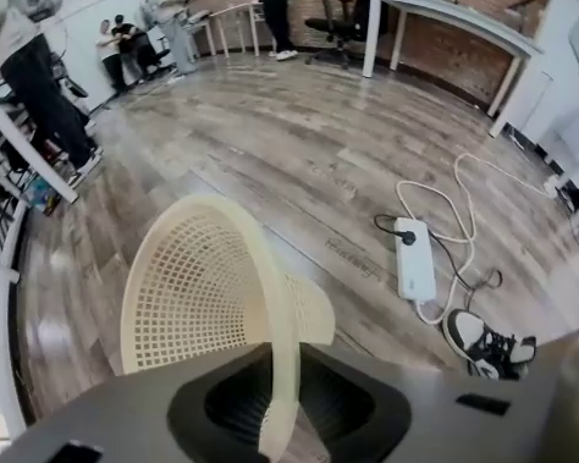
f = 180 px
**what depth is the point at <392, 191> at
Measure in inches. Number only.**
22.4

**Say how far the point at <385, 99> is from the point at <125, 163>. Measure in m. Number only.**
1.585

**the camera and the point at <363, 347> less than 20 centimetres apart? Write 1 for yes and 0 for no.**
0

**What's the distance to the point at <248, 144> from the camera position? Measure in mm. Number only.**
738

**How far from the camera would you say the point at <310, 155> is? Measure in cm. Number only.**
67.4

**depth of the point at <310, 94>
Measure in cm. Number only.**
103.3

